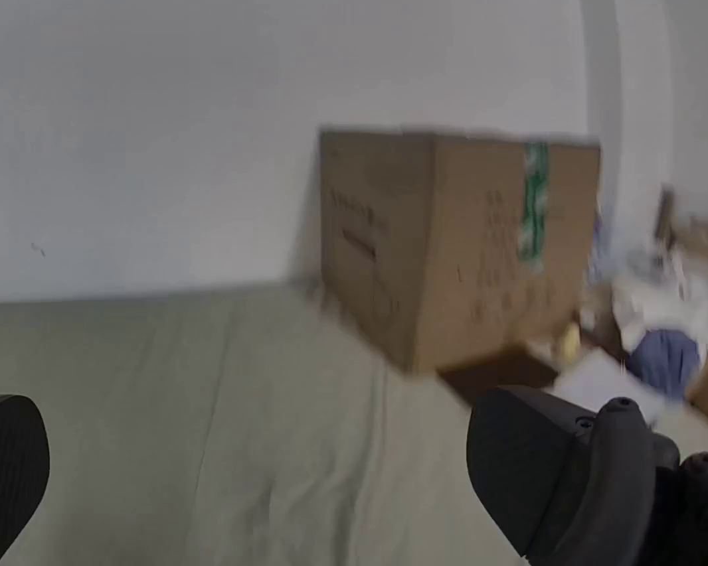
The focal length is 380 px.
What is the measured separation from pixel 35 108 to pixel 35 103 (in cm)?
1.4

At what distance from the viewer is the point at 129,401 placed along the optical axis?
620 millimetres

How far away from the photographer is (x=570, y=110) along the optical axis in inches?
61.09

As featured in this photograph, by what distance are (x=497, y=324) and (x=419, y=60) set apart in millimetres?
909

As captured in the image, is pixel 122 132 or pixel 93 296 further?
pixel 93 296

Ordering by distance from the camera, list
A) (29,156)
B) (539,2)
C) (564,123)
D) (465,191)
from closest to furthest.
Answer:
(465,191)
(29,156)
(539,2)
(564,123)

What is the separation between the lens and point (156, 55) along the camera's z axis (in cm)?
82.6

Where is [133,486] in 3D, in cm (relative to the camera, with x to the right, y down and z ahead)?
(-29.8, 32.2, 45.2)

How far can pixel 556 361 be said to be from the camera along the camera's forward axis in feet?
2.788

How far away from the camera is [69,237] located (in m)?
0.907

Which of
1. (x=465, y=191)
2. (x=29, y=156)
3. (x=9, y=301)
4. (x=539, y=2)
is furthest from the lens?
(x=539, y=2)

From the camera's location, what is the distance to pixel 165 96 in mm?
884

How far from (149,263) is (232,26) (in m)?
0.776

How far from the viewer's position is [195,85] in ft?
2.981

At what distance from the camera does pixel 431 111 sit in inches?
49.15

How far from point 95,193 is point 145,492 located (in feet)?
2.840

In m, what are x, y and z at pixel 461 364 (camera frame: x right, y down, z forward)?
(0.242, 0.183, 0.831)

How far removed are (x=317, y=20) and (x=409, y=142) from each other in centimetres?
65.0

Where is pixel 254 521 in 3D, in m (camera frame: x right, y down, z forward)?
(-0.112, 0.333, 0.449)

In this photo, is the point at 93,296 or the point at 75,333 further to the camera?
the point at 93,296

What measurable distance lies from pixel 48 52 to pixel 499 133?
5.367 ft

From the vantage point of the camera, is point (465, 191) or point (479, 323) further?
point (479, 323)

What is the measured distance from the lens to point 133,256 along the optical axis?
3.336ft
